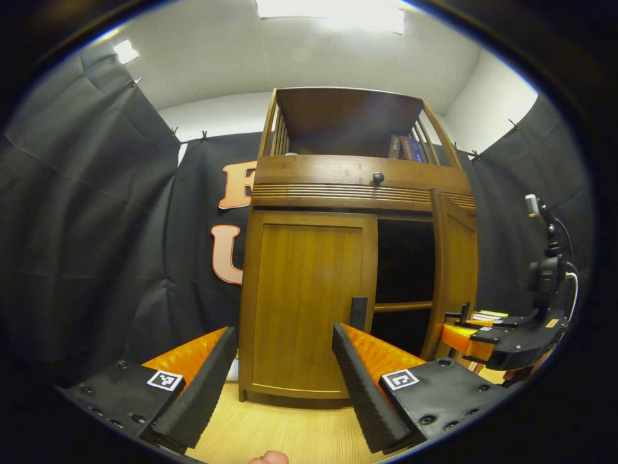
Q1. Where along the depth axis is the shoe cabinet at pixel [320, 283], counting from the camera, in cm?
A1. Approximately 41 cm.

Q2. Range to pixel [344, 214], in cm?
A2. Approximately 43 cm.

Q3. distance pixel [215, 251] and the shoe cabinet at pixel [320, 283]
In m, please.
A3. Approximately 0.74 m.

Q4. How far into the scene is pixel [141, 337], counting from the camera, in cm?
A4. Approximately 61 cm.

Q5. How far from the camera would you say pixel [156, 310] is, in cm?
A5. Approximately 75 cm.

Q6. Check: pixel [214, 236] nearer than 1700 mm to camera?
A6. Yes.

